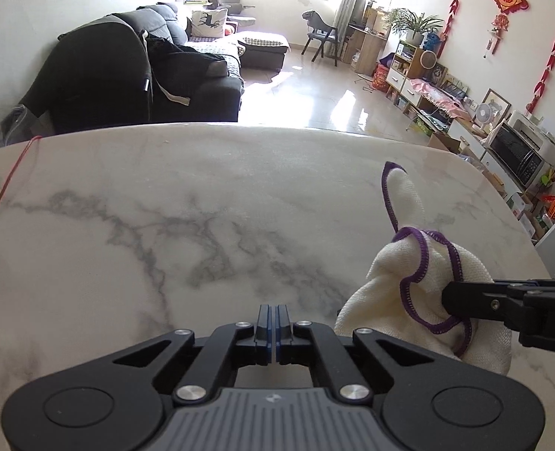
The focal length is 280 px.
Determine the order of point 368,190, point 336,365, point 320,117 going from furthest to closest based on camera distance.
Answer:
point 320,117 → point 368,190 → point 336,365

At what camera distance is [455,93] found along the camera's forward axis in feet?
7.041

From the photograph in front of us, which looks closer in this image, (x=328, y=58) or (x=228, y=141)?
(x=228, y=141)

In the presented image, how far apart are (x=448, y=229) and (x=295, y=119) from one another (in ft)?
6.311

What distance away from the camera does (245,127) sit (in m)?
0.324

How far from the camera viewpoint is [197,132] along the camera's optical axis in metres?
0.301

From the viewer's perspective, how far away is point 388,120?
2.433 m

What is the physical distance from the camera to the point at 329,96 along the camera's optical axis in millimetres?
2536

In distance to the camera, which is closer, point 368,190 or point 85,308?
point 85,308

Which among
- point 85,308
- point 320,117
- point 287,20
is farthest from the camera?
point 287,20

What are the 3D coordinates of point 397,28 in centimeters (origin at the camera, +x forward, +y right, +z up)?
(257.2, 148.5, 248.1)

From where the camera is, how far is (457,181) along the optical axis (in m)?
0.346

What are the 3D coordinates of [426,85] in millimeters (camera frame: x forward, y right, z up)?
(2289, 1525, 1464)

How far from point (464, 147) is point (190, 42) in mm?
2610

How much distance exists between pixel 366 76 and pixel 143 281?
13.819ft

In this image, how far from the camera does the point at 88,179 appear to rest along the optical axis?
0.734ft

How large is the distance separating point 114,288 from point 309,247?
146 millimetres

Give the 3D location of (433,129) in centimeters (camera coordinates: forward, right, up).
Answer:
(217.3, 143.5, 91.1)

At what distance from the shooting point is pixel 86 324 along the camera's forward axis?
13.8 cm

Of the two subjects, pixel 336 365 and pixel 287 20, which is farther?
pixel 287 20

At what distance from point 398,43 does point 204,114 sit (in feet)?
9.891

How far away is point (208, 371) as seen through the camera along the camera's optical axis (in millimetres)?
64

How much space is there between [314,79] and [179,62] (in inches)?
94.67
